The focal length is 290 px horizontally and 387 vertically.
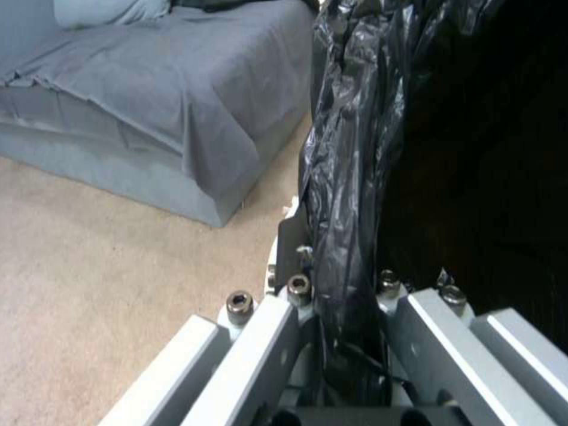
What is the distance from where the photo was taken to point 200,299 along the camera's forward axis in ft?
2.067

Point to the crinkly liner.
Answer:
[350, 177]

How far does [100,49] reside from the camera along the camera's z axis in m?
0.875

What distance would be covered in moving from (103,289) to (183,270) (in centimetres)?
19.9

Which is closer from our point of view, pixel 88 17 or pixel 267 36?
pixel 267 36

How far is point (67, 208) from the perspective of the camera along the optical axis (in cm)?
96.5

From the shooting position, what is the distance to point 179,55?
0.697 metres

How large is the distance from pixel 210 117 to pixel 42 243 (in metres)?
0.672

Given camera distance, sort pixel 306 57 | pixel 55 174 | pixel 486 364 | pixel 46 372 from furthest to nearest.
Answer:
pixel 55 174
pixel 306 57
pixel 46 372
pixel 486 364

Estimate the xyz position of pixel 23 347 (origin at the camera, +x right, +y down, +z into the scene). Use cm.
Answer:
(-56.4, 21.9, 63.8)

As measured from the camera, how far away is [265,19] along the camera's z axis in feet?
2.557

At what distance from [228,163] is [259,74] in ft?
0.628

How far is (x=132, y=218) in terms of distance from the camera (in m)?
0.860

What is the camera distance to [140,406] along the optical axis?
0.062 meters

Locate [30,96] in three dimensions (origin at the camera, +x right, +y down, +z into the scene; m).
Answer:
(-0.715, -0.248, 0.835)

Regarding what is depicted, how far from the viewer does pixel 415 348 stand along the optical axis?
0.083m

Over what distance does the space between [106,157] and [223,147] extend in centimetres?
46.3

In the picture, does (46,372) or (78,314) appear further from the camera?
(78,314)
